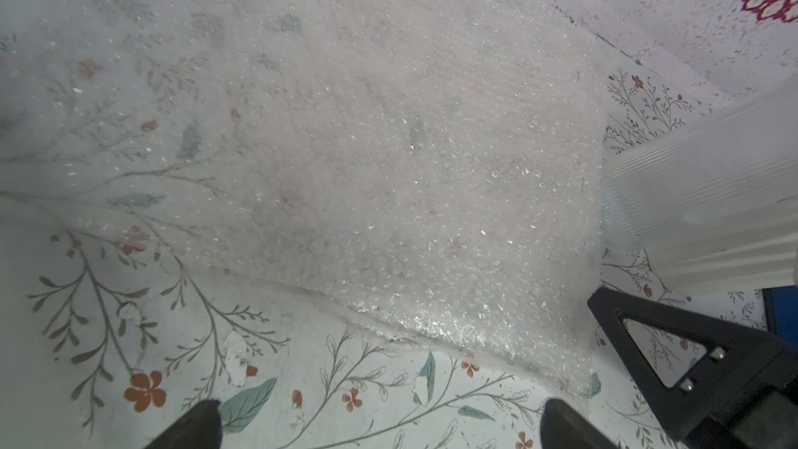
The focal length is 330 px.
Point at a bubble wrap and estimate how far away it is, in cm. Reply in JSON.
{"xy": [331, 108], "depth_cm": 24.4}
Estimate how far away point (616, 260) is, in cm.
29.0
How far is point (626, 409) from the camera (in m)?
0.251
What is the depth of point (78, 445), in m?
0.154
